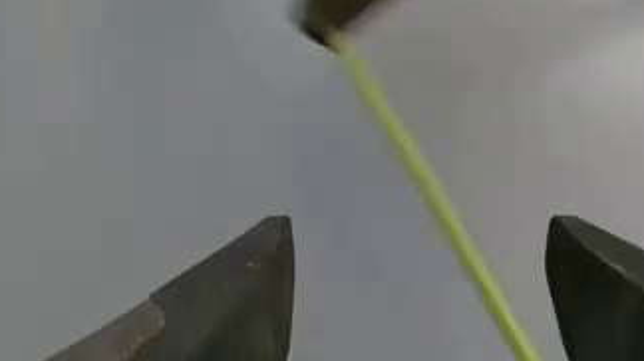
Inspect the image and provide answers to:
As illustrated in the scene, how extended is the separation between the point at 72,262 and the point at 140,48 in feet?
0.306

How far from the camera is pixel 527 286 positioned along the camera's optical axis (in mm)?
268

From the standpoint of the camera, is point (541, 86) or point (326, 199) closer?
point (326, 199)

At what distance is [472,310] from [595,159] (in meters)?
0.130

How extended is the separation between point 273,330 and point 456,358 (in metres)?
0.163

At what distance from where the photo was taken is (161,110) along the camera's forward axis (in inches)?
9.71

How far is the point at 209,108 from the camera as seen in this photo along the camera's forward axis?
0.838ft

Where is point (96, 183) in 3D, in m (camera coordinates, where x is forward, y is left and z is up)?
(0.222, 0.075, -0.001)

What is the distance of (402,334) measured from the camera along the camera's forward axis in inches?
9.29

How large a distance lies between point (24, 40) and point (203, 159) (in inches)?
3.10

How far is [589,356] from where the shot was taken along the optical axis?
0.296 ft

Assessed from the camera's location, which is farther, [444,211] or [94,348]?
[444,211]

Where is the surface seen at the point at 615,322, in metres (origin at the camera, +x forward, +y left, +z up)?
(0.082, -0.038, -0.018)

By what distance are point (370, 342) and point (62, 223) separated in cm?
11.0

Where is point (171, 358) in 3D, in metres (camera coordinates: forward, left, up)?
(0.064, 0.014, -0.017)

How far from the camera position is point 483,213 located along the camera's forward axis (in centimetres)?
28.1

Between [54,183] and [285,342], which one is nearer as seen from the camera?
[285,342]

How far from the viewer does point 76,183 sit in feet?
0.720

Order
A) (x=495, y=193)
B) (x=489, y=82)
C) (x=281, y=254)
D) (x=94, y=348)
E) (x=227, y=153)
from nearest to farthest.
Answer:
(x=94, y=348) → (x=281, y=254) → (x=227, y=153) → (x=495, y=193) → (x=489, y=82)

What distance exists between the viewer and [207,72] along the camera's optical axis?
264 mm

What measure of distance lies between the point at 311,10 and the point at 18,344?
12.5 centimetres

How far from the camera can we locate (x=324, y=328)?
0.226 m

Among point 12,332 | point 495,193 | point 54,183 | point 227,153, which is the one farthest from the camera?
point 495,193
